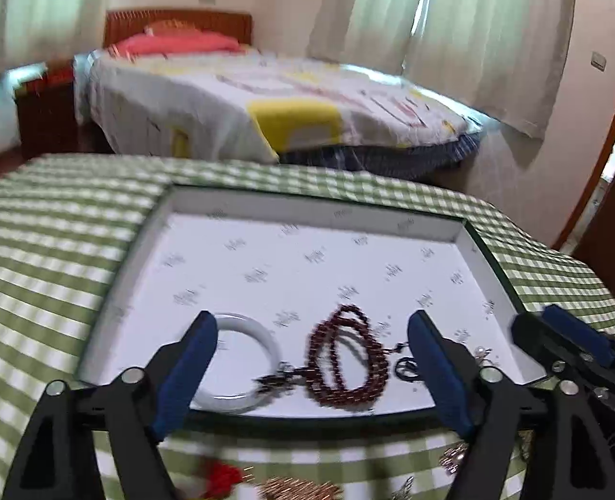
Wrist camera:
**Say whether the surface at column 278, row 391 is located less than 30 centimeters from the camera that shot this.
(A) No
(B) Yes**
B

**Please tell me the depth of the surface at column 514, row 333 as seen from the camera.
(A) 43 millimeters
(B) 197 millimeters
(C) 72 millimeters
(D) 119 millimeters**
D

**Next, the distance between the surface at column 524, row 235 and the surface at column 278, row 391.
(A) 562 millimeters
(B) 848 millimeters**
A

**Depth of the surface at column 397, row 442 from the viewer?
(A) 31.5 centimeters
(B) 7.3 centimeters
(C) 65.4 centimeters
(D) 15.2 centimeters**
D

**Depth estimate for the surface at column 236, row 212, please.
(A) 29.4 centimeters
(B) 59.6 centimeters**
A

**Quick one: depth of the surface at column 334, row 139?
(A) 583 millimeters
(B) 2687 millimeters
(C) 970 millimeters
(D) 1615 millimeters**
A

